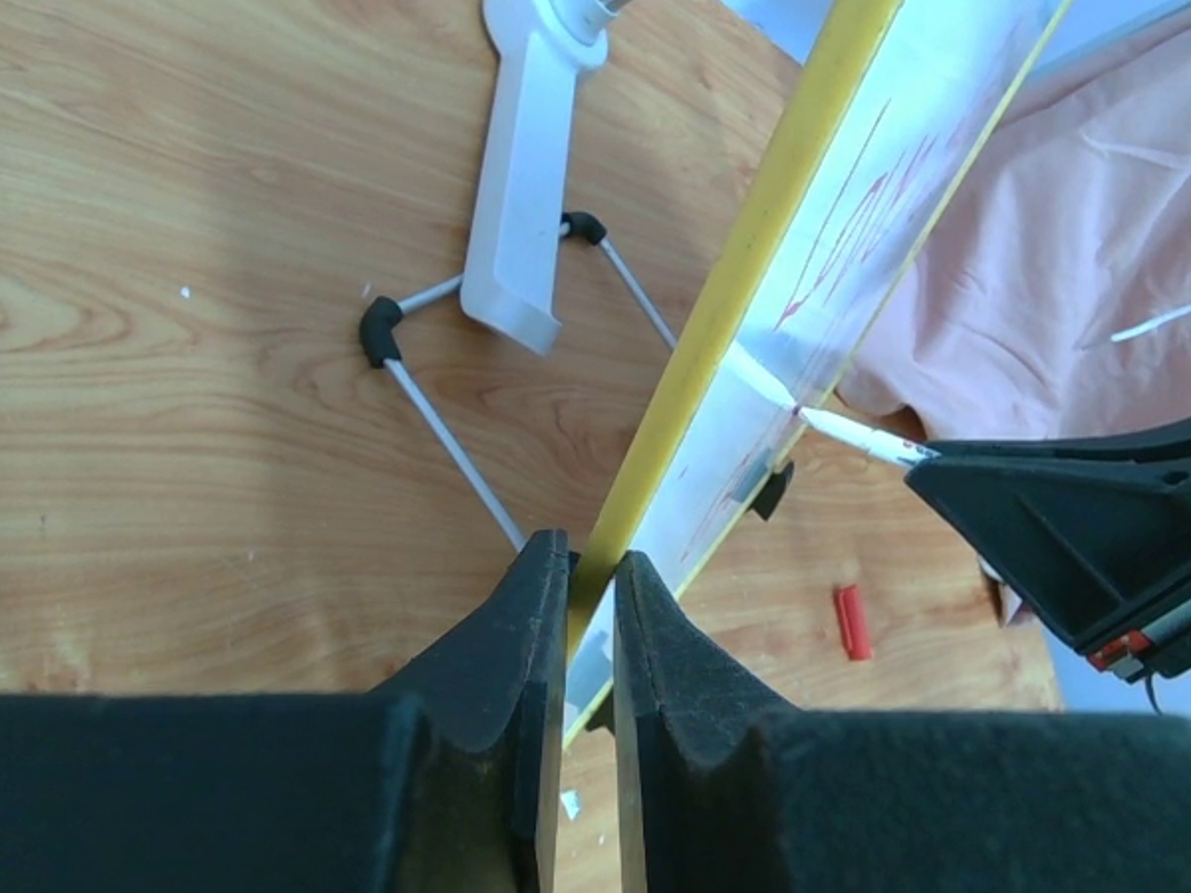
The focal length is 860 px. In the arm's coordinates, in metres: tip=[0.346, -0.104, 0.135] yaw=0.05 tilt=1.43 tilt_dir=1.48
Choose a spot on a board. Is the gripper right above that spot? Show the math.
Board: pixel (763, 308)
Spot straight below the gripper: (256, 676)
Offset right in the image ≈ -0.015 m, after correcting for the viewing angle (in raw pixels, the point is right of the landing spot)
Offset up in the image ≈ 0.020 m
Image right, in the arm's axes = (cos(yaw), sin(yaw)) = (cos(0.05), sin(0.05)) = (0.999, 0.050)
Image up, in the arm's axes = (-sin(yaw), cos(yaw)) = (-0.050, 0.999)
Move = offset right × image right + offset up × image up = -0.015 × (0.999, 0.050) + 0.020 × (-0.050, 0.999) = (-0.016, 0.019) m
Target = tip + move = (0.346, -0.104) + (-0.016, 0.019) = (0.330, -0.085) m
Distance to move = √((-0.016)² + 0.019²) = 0.025 m
Lined up (within 0.02 m)? 0.025 ≥ 0.02, so no
